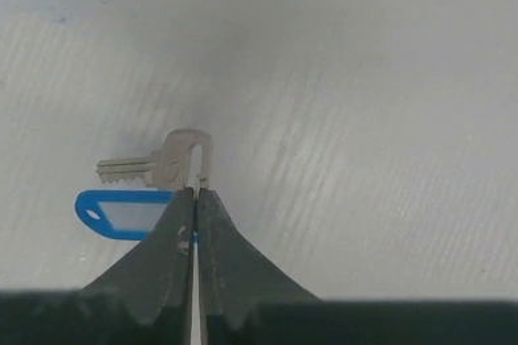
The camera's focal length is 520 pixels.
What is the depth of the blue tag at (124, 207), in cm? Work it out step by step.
Real size ≈ 2.0 cm
Edges: (124, 189), (124, 239)
Size in pixels = 239 - 189 = 50 px
Distance = focal length × real size / size in pixels = 520 × 2.0 / 50 = 20.8 cm
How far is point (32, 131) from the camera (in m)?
0.21
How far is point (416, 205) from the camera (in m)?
0.21
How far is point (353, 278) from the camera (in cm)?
21.1
